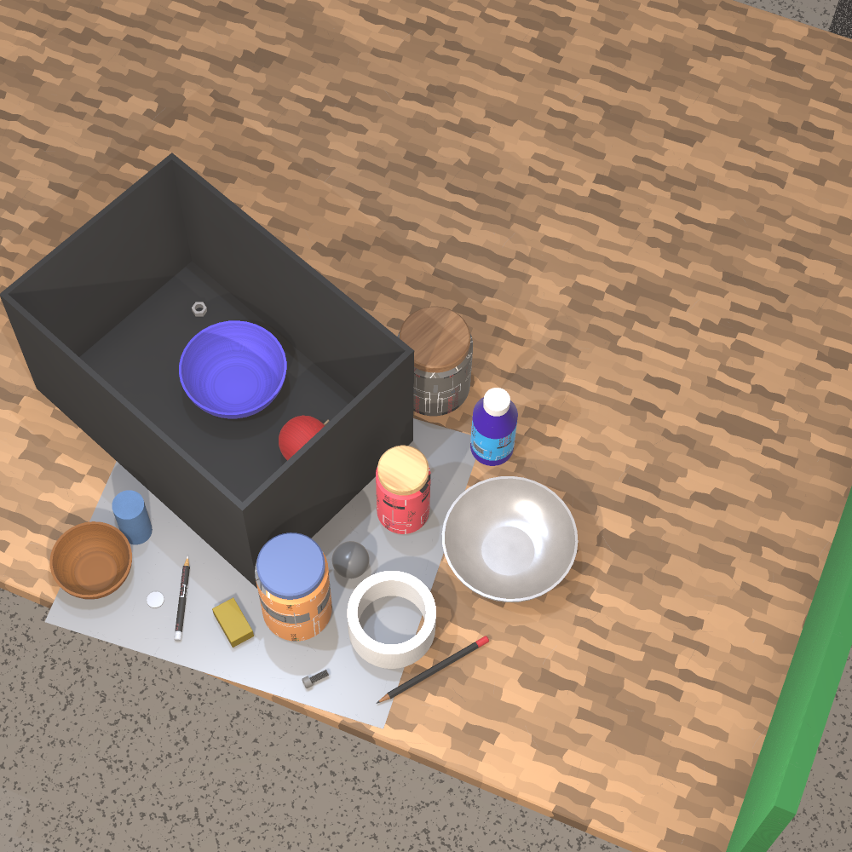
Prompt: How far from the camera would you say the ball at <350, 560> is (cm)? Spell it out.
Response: One hundred ninety-seven centimetres

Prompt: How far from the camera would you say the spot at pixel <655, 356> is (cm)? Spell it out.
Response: Two hundred fourteen centimetres

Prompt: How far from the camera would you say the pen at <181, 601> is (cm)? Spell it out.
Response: One hundred ninety-eight centimetres

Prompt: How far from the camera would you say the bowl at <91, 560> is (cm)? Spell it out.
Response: Two hundred one centimetres

